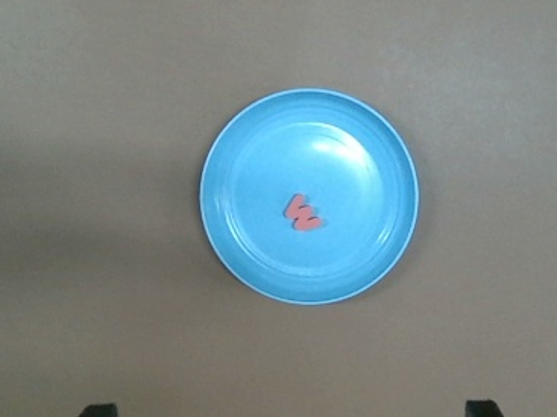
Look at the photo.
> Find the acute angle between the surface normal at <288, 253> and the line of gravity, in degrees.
2
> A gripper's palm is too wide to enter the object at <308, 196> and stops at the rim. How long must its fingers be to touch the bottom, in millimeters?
16
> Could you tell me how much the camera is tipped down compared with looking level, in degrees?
81
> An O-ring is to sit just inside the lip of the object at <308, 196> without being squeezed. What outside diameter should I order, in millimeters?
186
